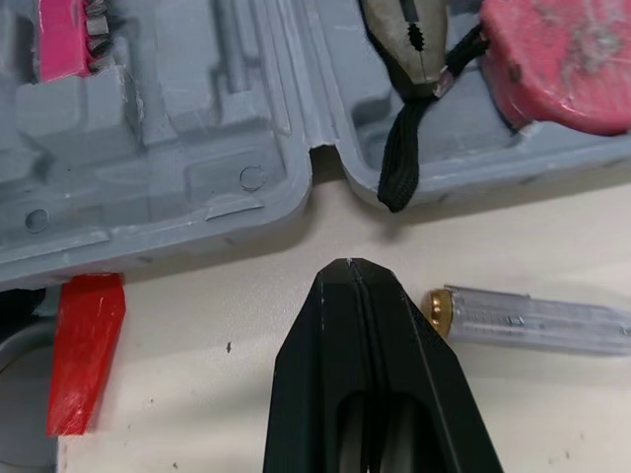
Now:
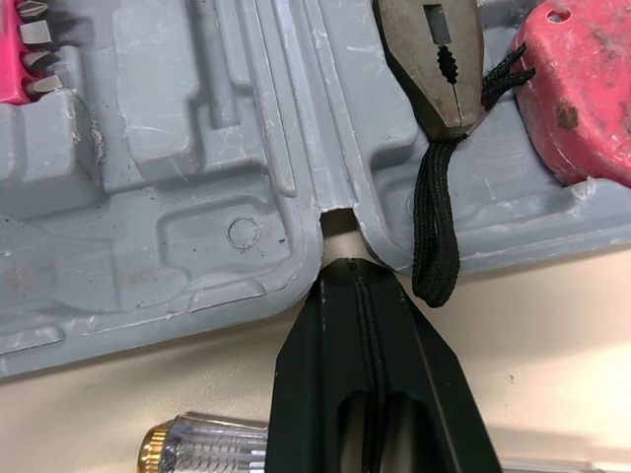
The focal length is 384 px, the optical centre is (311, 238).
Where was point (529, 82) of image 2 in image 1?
moved
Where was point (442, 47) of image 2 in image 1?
moved
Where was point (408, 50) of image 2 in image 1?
moved
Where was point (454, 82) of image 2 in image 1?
moved
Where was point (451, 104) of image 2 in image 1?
moved
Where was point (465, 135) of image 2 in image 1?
moved
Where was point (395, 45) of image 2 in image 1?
moved
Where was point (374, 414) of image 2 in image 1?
on the gripper
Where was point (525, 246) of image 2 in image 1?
moved
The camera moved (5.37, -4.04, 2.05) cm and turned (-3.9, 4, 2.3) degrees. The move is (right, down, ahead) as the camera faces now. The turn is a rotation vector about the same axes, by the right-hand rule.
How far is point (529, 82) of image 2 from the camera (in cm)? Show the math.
In image 1: it moved, so can't triangulate
Estimated depth ≈ 9.7 cm
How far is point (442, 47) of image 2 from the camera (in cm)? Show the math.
In image 1: it moved, so can't triangulate
Estimated depth ≈ 9.9 cm
